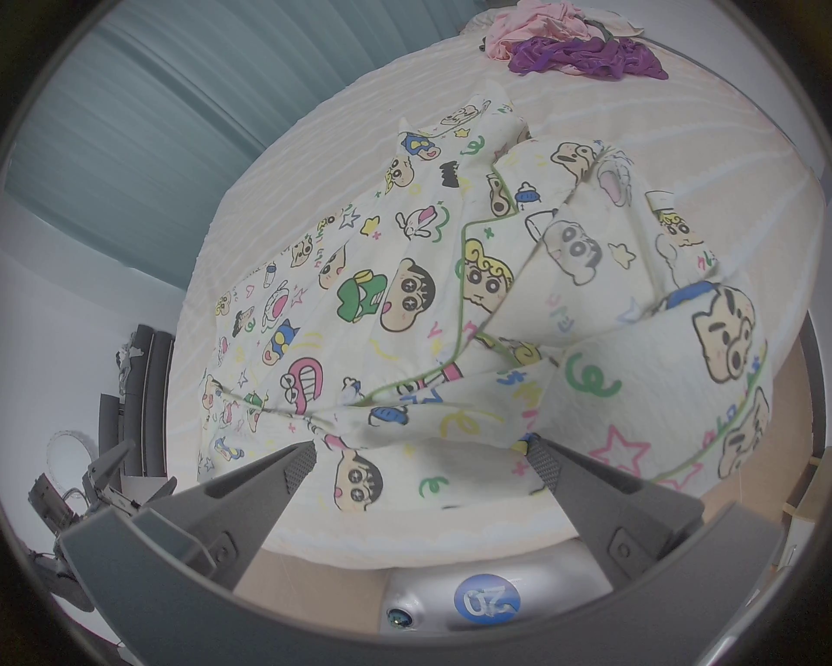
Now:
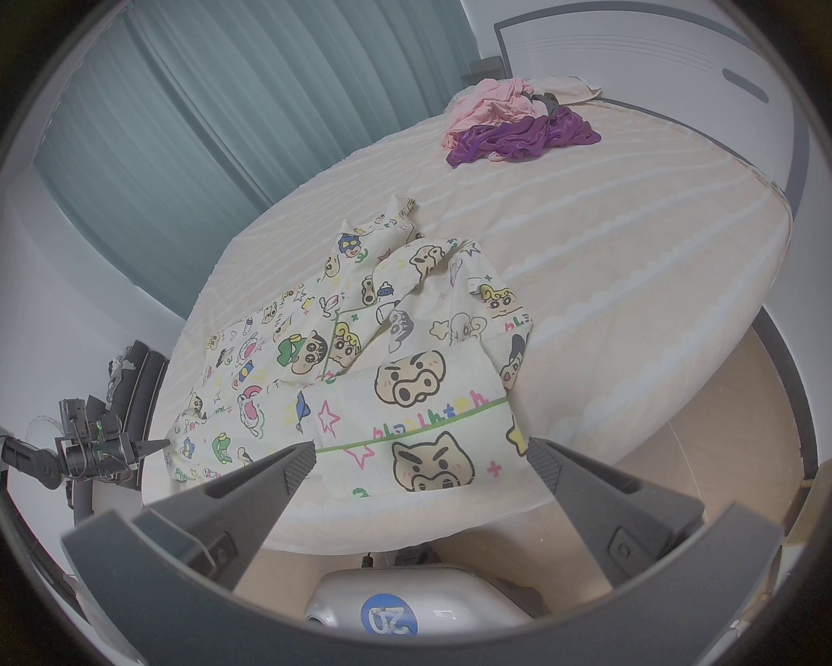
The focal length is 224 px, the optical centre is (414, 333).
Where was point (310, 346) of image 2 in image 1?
[406, 284]
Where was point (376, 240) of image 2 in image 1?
[494, 127]
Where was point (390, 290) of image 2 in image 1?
[535, 195]
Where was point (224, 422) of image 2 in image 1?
[263, 414]
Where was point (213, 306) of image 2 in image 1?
[217, 264]
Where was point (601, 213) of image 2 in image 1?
[711, 153]
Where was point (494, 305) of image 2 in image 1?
[671, 230]
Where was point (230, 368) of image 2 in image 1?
[255, 335]
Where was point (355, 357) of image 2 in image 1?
[505, 296]
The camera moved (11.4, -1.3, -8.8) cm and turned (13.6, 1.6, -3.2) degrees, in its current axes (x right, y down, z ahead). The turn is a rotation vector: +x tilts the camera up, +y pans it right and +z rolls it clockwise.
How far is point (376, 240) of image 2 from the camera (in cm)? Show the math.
Same point in image 1: (494, 127)
Lens distortion: too large to triangulate
Depth by eye ≈ 26.1 cm
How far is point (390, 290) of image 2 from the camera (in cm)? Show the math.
Same point in image 1: (535, 195)
Lens distortion: too large to triangulate
Depth by eye ≈ 24.3 cm
